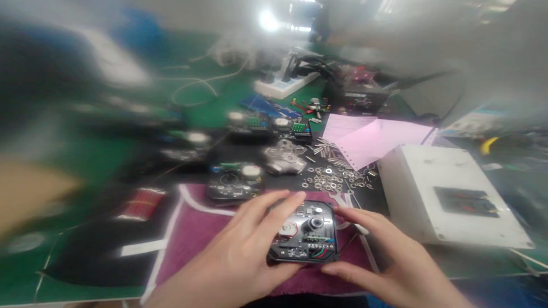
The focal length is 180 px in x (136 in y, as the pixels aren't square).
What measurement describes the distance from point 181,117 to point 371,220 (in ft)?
1.285

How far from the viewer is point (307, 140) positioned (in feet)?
1.157

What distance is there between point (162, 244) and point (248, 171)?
0.171 metres

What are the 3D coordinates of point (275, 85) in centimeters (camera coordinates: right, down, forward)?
(0.5, -24.2, 51.1)

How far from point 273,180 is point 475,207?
283 millimetres

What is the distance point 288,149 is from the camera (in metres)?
0.298

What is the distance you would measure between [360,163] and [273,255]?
27.2 centimetres

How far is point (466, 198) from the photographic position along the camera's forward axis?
21.5 cm

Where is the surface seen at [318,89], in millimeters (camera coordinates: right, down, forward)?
(157, -294, 651)

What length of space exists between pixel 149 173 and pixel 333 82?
0.500m

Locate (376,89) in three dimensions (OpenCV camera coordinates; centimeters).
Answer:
(24.4, -20.1, 43.9)

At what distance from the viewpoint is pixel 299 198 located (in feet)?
0.624

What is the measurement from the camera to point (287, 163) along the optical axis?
30.8 cm

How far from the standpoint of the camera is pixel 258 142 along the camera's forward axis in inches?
18.41

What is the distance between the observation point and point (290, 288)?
189 mm

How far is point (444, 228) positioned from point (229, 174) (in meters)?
0.294

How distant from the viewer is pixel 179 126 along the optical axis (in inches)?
13.35

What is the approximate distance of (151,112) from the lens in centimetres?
35.3
